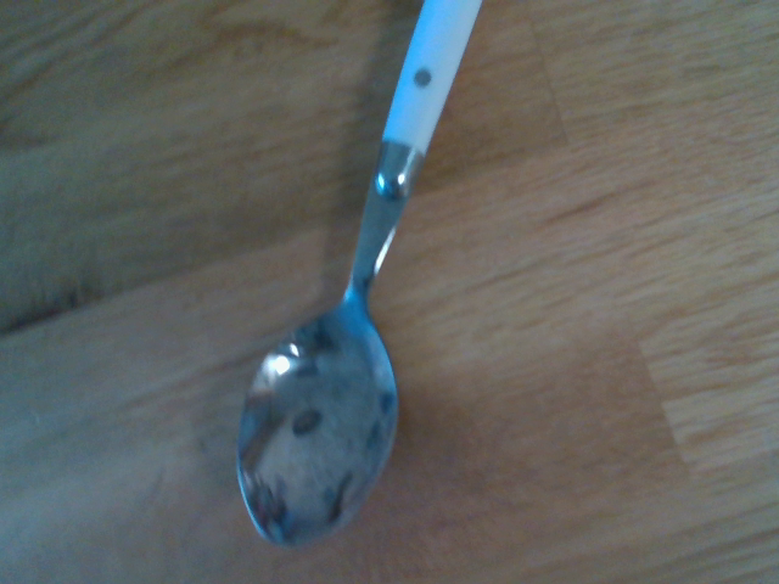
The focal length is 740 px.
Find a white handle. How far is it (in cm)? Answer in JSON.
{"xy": [444, 24], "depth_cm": 21.2}
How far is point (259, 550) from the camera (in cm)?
21.5
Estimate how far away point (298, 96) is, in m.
0.226
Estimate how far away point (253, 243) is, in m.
0.223
